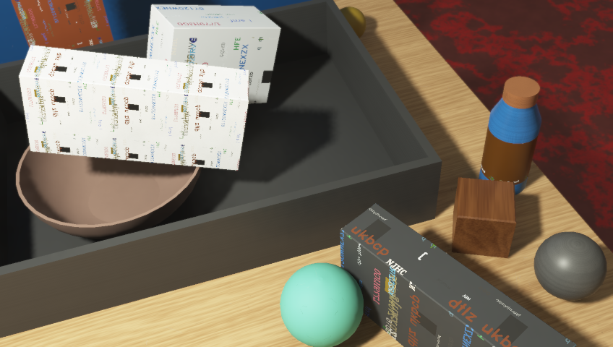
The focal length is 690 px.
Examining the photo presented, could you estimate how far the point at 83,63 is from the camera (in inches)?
22.64

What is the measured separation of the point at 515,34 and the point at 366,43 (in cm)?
144.1

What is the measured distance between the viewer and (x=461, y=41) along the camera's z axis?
215.2 centimetres

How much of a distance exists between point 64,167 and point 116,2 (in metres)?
0.50

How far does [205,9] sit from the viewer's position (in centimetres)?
71.3

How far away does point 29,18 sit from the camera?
75.4 cm

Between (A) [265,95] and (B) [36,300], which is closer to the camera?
(B) [36,300]

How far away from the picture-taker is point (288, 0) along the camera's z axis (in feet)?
3.98

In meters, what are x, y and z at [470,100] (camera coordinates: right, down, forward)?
(0.184, -0.082, 0.782)

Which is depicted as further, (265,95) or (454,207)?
(265,95)

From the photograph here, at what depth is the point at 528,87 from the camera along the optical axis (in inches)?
23.97

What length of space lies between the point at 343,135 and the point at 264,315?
0.24m

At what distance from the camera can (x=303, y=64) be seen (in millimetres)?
842

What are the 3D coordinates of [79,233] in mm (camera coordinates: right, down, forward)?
(-196, 52, 601)

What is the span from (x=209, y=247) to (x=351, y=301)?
0.444ft

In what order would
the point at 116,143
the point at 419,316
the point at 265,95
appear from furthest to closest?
1. the point at 265,95
2. the point at 116,143
3. the point at 419,316

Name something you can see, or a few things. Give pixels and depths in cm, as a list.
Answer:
- bottle (512, 134): 62.0 cm
- ball (570, 266): 55.0 cm
- box (217, 40): 68.3 cm
- block (483, 217): 59.1 cm

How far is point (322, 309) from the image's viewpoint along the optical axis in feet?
1.71
